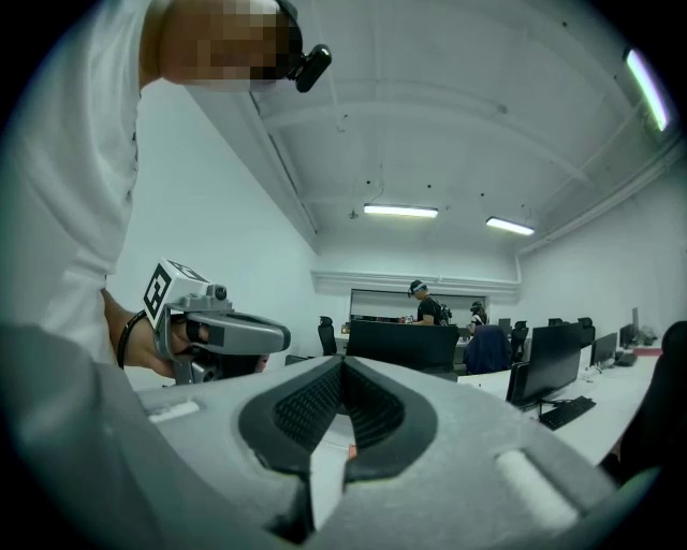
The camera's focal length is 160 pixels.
The camera sees the spot at (311, 289) at a depth of 3.55 m.
The spot at (381, 331) appears at a camera distance of 0.84 m.
The depth of the spot at (239, 185) is 1.31 m.
The spot at (381, 331) lies at a distance from the spot at (393, 259) of about 3.06 m.
Given the spot at (344, 245) and the spot at (462, 207), the farther one from the lens is the spot at (344, 245).
